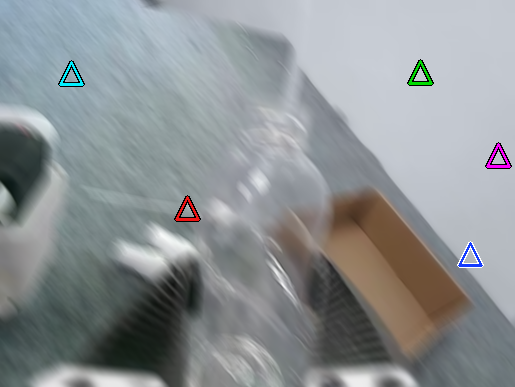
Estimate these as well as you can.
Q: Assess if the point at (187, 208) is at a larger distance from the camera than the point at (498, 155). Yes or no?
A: no
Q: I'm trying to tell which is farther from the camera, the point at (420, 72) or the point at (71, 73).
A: the point at (420, 72)
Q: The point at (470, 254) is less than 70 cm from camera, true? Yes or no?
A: yes
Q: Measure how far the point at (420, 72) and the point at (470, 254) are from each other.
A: 27.2 cm
